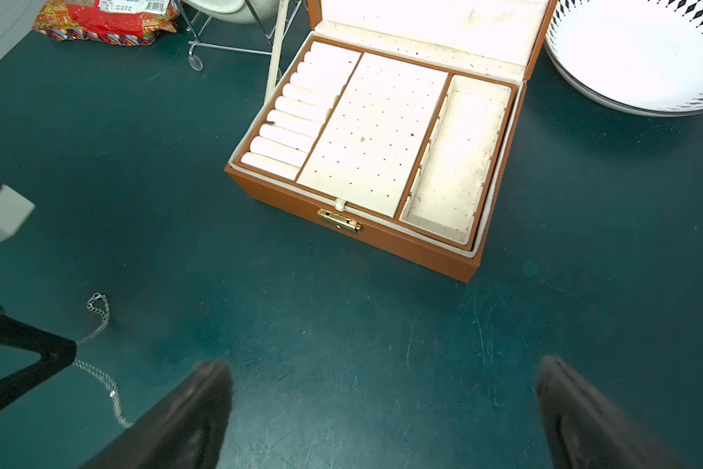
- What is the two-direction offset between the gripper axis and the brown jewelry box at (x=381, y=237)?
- Right by 0.2cm, down by 6.7cm.
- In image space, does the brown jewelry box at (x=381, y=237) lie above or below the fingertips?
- Above.
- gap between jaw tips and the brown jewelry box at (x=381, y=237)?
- 18.9cm.
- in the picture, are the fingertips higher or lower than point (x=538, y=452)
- Higher.
